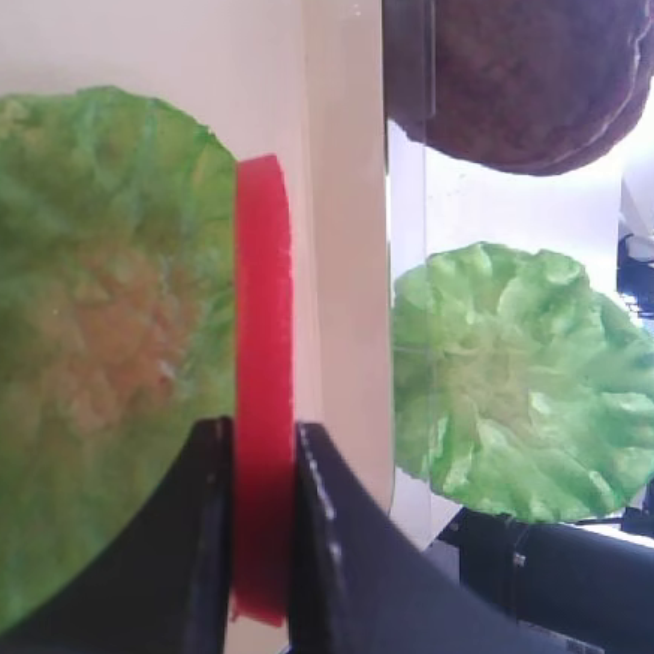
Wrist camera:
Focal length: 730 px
**Question:** What distance is the slice at (264, 391) from the camera at? Reply in plain English.
**Answer:** Close to 99 mm.

**Question:** How far from the slice at (264, 391) is the lettuce leaf at (20, 361)? Reply in plain English.
**Answer:** About 65 mm apart.

**Question:** Camera distance of the lettuce leaf at (20, 361)? Reply in plain English.
**Answer:** That's 144 mm.

**Question:** Compute the real length of the slice at (264, 391). Reply in plain English.
**Answer:** around 69 mm

